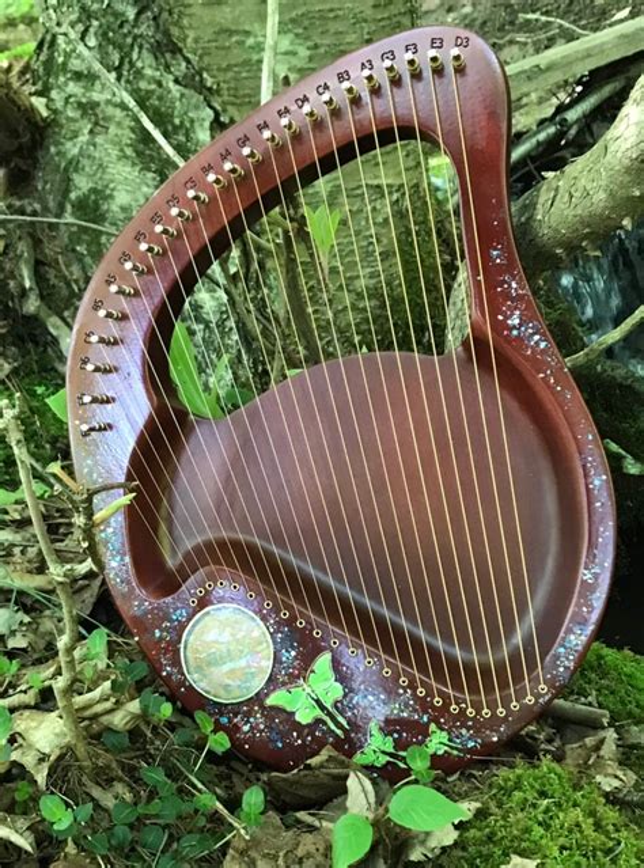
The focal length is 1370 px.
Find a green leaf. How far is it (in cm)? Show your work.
Pixel: (190, 376)
Edges: (173, 332), (207, 417)
Span in the image = √((207 − 173)² + (417 − 332)²) = 92 px
Real span ≈ 6.6 cm
Distance from the camera = focal length × real span ÷ span in the image = 1370 × 6.6 ÷ 92 = 98.3 cm
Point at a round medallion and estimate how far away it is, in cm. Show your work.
Pixel: (227, 652)
Edges: (213, 606), (239, 701)
Span in the image = √((239 − 213)² + (701 − 606)²) = 98 px
Real span ≈ 6.0 cm
Distance from the camera = focal length × real span ÷ span in the image = 1370 × 6.0 ÷ 98 = 83.9 cm
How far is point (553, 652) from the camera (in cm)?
80.0
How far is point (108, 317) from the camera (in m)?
0.892
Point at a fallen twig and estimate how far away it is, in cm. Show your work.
Pixel: (127, 99)
Edges: (65, 29), (184, 165)
Span in the image = √((184 − 65)² + (165 − 29)²) = 181 px
Real span ≈ 14.0 cm
Distance from the camera = focal length × real span ÷ span in the image = 1370 × 14.0 ÷ 181 = 106.0 cm
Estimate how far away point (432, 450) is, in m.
0.844
